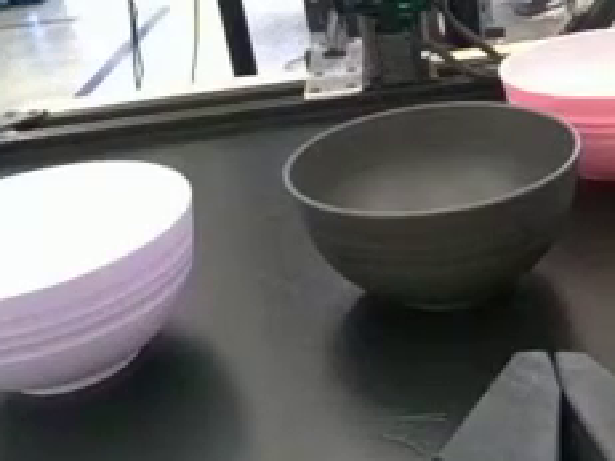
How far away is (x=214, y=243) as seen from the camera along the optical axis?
0.562m

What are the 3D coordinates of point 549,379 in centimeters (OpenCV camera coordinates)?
(2.7, 1.7, 9.2)

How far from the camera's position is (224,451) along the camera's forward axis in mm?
377

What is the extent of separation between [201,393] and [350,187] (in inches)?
5.70

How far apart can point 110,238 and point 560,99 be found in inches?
10.49

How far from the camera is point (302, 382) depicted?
16.11 inches

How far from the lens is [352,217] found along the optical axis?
39.0 centimetres

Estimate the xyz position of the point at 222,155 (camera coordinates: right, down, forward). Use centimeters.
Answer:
(-6.2, -5.8, 70.0)

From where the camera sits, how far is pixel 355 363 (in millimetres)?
413

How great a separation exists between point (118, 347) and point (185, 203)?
7.2 centimetres

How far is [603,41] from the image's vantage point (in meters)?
0.593

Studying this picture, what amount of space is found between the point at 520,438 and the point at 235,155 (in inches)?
24.69

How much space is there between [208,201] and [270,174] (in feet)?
0.167

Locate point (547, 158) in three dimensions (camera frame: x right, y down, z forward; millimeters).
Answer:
(132, -40, 460)

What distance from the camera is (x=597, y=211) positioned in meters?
0.503

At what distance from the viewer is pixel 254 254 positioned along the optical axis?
53.6 cm

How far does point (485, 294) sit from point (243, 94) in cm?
43.7

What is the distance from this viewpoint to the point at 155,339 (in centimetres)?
47.1
